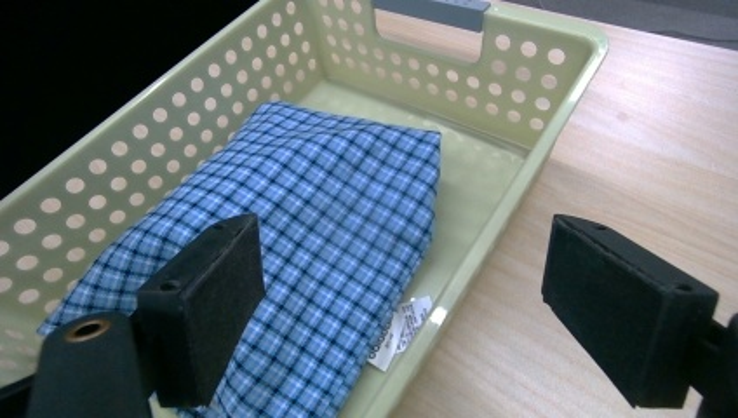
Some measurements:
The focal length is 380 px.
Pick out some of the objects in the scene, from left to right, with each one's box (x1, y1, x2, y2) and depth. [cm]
- green plastic basket: [0, 0, 607, 416], 24.6 cm
- blue checkered cloth: [38, 101, 440, 416], 21.1 cm

